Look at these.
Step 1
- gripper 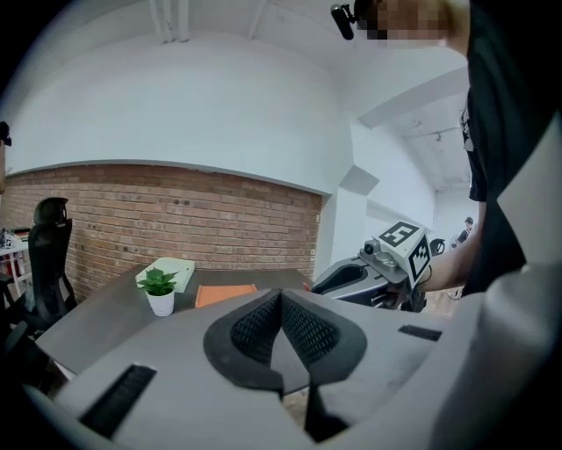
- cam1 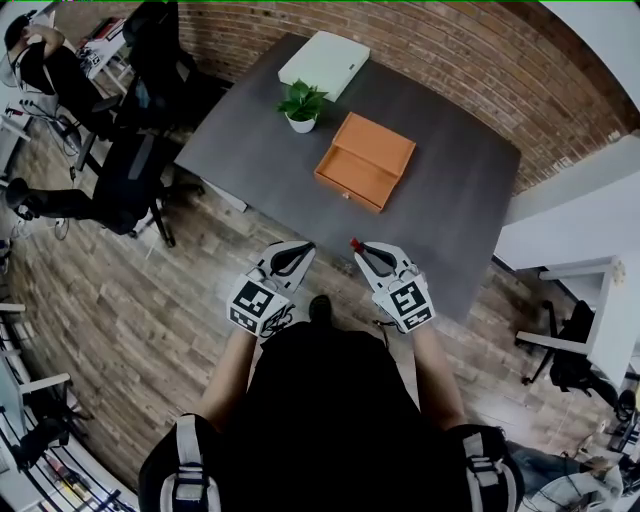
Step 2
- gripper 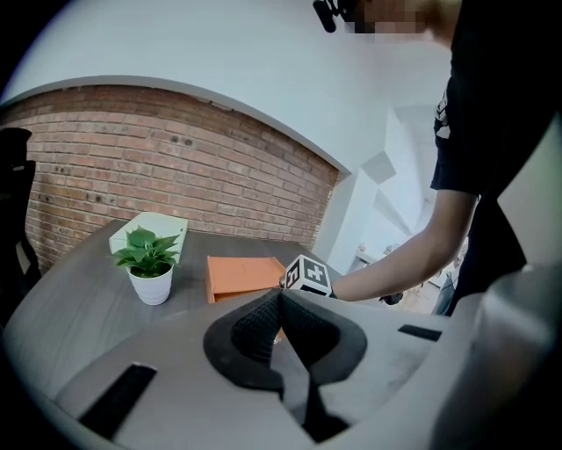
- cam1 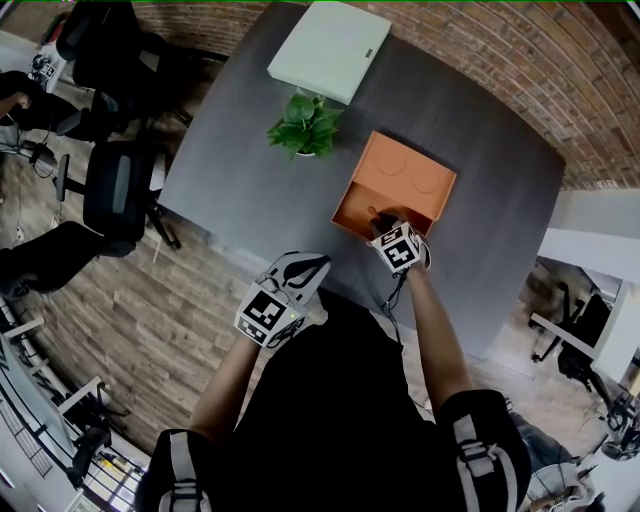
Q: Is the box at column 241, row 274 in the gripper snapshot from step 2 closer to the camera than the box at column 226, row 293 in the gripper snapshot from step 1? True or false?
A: True.
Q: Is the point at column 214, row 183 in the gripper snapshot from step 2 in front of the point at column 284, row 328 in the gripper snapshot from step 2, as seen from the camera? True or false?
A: False.
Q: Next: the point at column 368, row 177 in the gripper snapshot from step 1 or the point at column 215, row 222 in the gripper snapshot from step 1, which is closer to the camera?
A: The point at column 215, row 222 in the gripper snapshot from step 1.
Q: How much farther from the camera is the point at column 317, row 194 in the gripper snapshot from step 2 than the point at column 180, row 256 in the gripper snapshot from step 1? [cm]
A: 25.8 centimeters.
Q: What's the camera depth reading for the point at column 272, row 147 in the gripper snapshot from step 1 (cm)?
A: About 84.3 centimeters.
